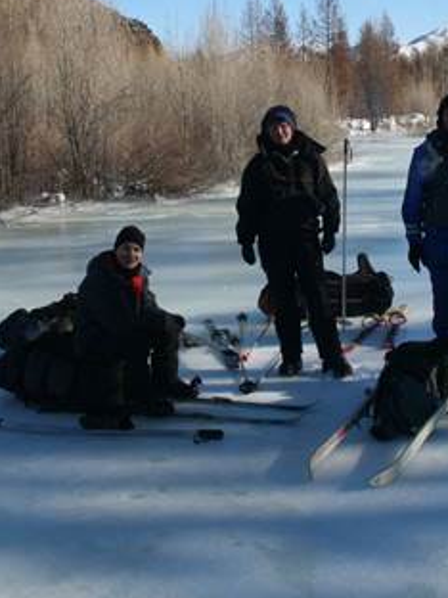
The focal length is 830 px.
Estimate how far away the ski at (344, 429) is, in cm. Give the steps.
Edges: (372, 395), (307, 470)
Real span ≈ 44.7 cm
Apparent span = √((372 - 307)² + (470 - 395)²) = 99 px
Distance = focal length · real span / apparent span = 830 · 44.7 / 99 = 374.8 cm
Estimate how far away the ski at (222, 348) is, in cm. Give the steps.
Edges: (203, 320), (241, 366)
Real span ≈ 38.8 cm
Apparent span = √((241 - 203)² + (366 - 320)²) = 60 px
Distance = focal length · real span / apparent span = 830 · 38.8 / 60 = 536.7 cm
